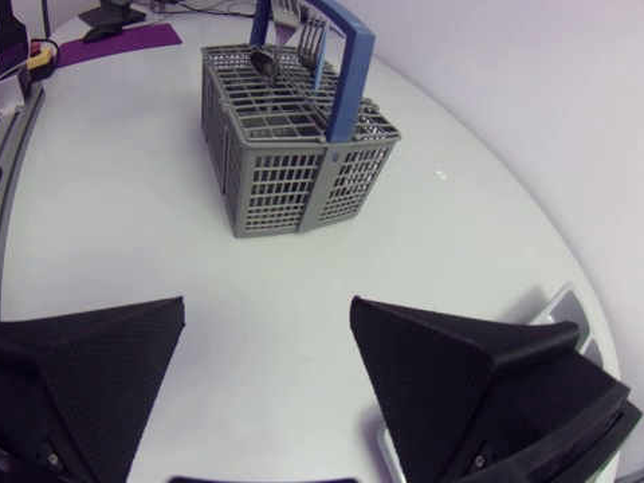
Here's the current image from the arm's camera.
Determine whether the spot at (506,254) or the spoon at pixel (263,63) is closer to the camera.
the spoon at pixel (263,63)

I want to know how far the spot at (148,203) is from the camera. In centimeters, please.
28.6 centimeters

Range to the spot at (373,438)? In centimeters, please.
21.5 centimeters

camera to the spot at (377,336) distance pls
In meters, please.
0.089 meters

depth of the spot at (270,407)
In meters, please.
0.210 meters

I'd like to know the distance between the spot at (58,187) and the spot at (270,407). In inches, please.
13.3 inches

